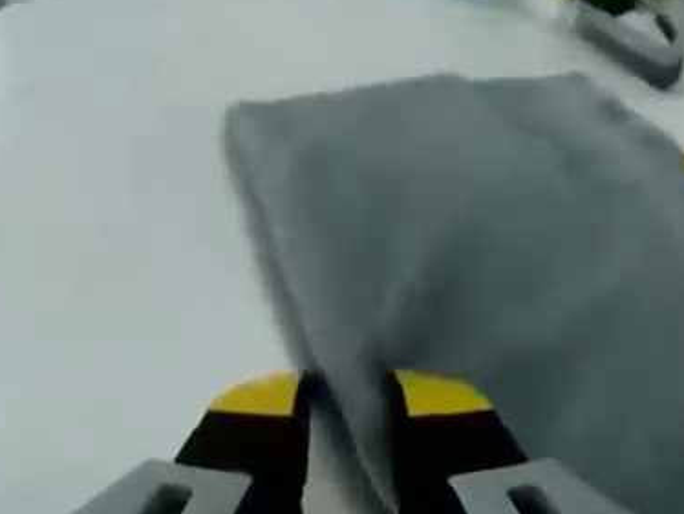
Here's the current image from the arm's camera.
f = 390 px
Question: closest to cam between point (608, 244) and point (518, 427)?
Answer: Point (518, 427)

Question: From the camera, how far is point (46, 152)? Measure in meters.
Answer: 0.205 meters

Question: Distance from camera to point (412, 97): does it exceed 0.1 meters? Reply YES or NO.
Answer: YES

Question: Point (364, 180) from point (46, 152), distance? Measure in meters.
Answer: 0.219 meters

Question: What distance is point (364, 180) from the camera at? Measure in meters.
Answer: 0.187 meters

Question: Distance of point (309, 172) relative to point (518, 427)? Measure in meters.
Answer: 0.147 meters

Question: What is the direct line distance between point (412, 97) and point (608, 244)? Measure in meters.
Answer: 0.153 meters

